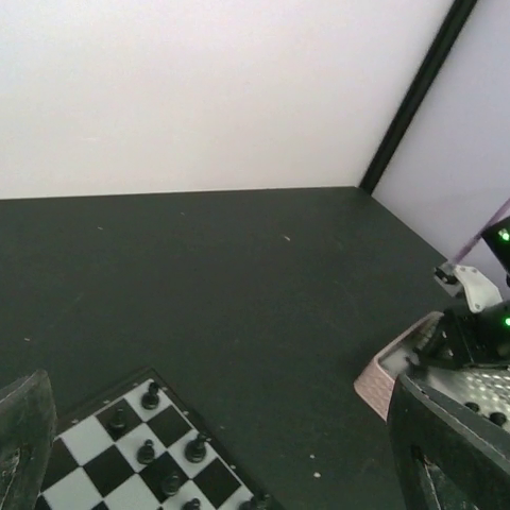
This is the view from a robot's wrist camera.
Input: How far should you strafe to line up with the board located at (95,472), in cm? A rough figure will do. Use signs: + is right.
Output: -10
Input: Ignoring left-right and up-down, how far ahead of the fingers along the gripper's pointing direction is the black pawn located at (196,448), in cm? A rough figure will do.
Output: 17
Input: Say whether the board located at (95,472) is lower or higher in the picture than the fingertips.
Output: Lower
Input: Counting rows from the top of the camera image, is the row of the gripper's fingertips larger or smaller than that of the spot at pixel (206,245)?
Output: Larger
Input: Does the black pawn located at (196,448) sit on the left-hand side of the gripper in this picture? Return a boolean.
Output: True
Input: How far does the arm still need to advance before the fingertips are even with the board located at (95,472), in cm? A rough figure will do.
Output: 15
